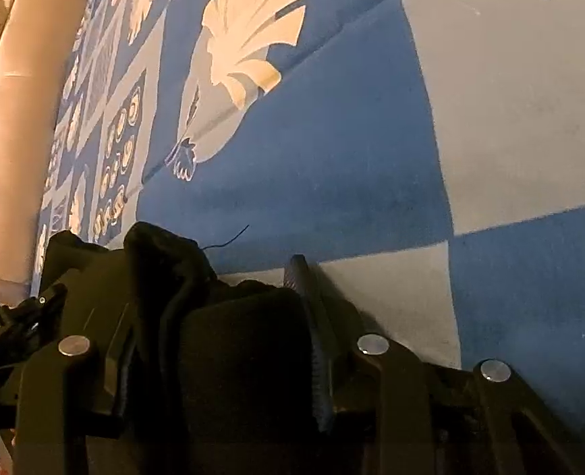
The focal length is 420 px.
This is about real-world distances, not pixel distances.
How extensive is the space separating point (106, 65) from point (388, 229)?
1.986ft

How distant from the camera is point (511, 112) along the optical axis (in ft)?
0.259

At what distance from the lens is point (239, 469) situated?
3.25 inches

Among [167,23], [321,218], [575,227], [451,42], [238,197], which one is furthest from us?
[167,23]

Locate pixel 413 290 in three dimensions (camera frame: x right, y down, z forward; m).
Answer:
(0.029, 0.013, 0.098)

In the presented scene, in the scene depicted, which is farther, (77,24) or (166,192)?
(77,24)

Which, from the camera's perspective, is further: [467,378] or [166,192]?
[166,192]

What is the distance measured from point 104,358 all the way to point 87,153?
1.819 feet

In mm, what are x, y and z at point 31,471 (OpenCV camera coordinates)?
(-37, 39, 48)

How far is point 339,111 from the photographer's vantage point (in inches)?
4.93

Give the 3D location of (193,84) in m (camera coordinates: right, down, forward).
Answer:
(-0.058, -0.090, 0.229)

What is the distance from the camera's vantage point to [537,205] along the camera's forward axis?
74mm

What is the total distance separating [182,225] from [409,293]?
142mm

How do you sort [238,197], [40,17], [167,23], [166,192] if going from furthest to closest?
[40,17] > [167,23] > [166,192] > [238,197]

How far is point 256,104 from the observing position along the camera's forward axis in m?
0.166

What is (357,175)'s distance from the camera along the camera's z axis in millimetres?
116

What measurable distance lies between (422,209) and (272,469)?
2.73 inches

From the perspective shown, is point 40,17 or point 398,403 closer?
point 398,403

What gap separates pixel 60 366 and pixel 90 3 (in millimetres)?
1289

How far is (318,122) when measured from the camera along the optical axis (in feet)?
0.435

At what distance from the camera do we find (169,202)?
0.759 ft

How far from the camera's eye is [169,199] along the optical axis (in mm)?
230
